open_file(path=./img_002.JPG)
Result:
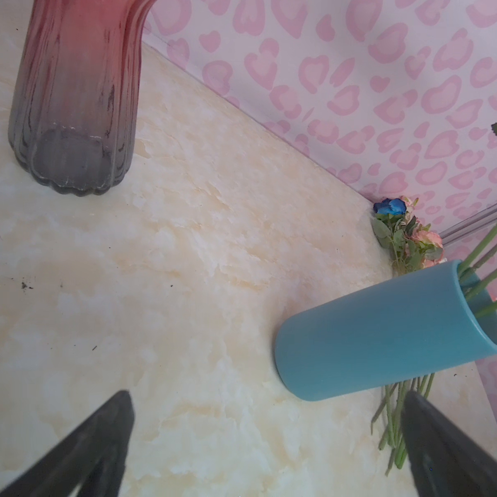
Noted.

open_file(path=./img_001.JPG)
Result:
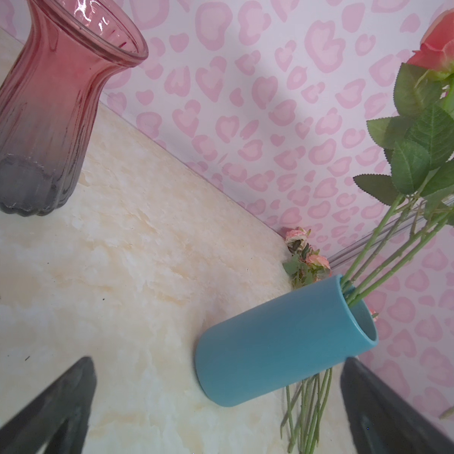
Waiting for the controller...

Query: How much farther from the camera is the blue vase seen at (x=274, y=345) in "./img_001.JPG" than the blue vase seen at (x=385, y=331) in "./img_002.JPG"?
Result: 3.7 centimetres
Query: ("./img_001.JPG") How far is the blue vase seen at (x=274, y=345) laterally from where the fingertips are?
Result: right by 6.7 centimetres
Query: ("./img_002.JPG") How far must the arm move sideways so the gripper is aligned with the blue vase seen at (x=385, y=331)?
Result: right by 10.7 centimetres
